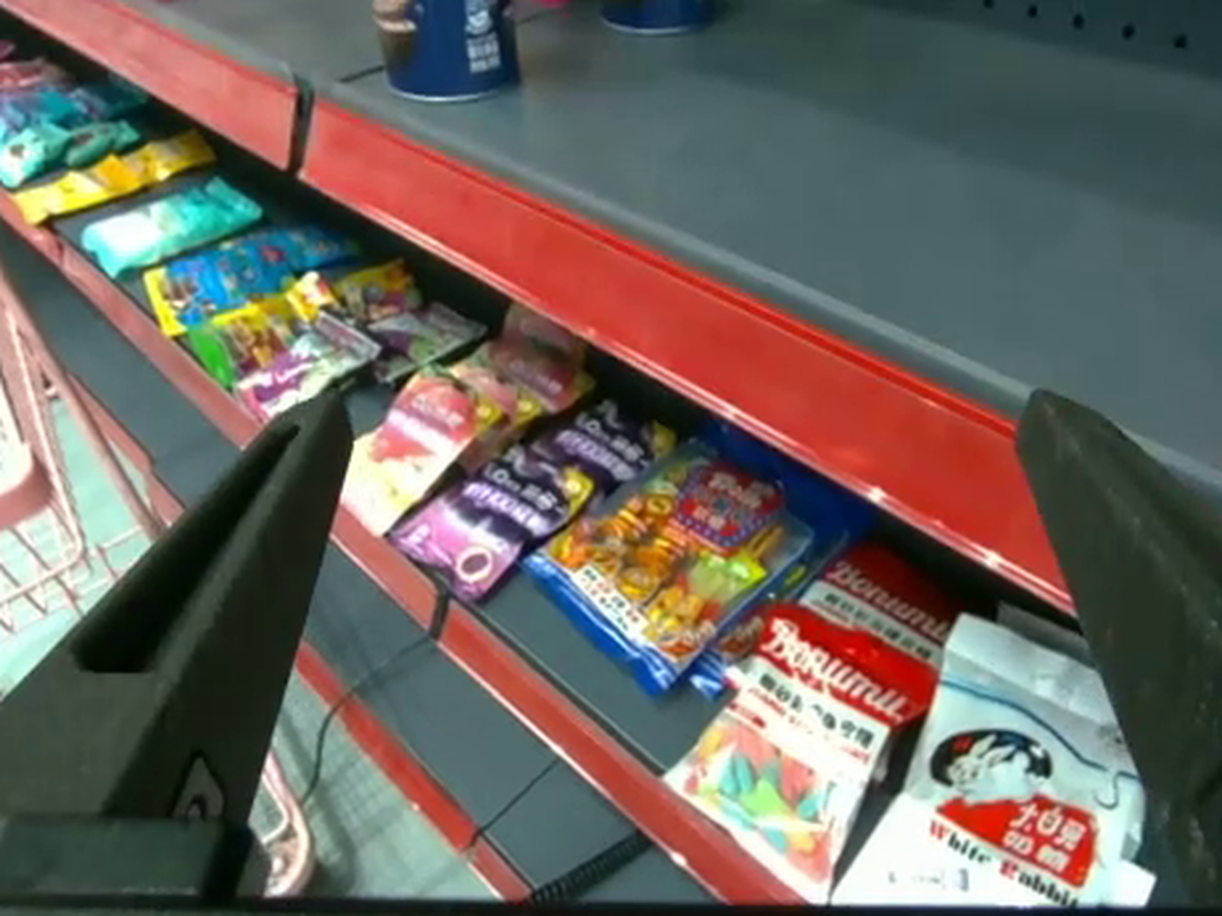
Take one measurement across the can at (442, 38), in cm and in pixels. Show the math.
True span ~ 5.8 cm
Edge pixels: (381, 38), (513, 38)
Span in pixels = 513 - 381 = 132 px
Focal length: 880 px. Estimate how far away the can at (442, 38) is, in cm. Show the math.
Depth = focal length * true span / span in pixels = 880 * 5.8 / 132 = 38.7 cm
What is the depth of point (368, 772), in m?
1.134
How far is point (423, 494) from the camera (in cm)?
78.2
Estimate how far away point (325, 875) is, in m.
1.065
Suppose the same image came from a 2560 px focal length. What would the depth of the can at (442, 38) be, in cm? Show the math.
Depth = focal length * true span / span in pixels = 2560 * 5.8 / 132 = 112.5 cm
